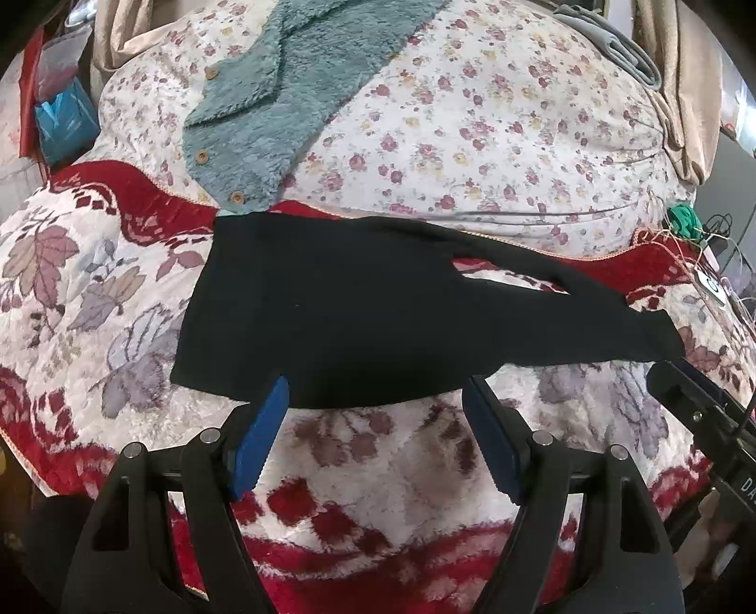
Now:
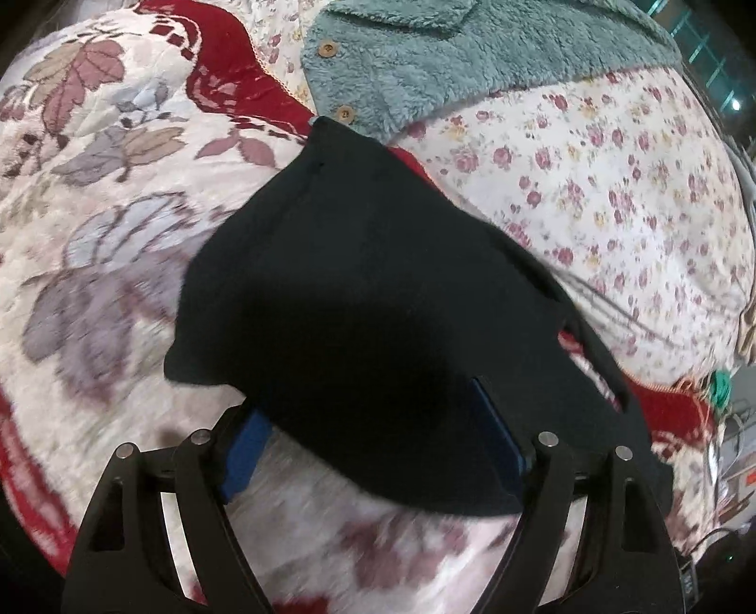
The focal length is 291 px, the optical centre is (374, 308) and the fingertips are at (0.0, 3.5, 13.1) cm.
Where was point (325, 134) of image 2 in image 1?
[221, 227]
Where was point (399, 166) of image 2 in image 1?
[276, 220]
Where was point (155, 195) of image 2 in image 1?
[144, 312]
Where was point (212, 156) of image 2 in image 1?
[165, 275]
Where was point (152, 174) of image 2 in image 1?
[136, 302]
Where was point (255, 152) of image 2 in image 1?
[189, 259]
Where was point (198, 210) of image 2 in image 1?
[172, 308]
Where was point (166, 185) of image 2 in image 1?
[147, 305]
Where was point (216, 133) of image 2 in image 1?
[160, 259]
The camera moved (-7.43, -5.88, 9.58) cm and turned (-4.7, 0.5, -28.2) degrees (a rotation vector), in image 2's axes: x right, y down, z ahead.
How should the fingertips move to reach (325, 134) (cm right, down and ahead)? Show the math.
Same point in image 1: (221, 227)
Lens distortion: too large to triangulate
Depth ≈ 20.4 cm
Right of the camera ≈ -3.9 cm
Down from the camera ≈ -14.2 cm
Offset = (right, down, depth) - fingertips = (-3.9, -14.2, 20.4) - (0.0, 3.5, 13.1) = (-3.9, -17.7, 7.3) cm
Would the fingertips close on that exact spot? no
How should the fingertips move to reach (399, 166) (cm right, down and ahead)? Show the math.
Same point in image 1: (276, 220)
Lens distortion: too large to triangulate
Depth ≈ 23.7 cm
Right of the camera ≈ 2.2 cm
Down from the camera ≈ -12.7 cm
Offset = (right, down, depth) - fingertips = (2.2, -12.7, 23.7) - (0.0, 3.5, 13.1) = (2.2, -16.2, 10.6) cm
Would the fingertips close on that exact spot? no
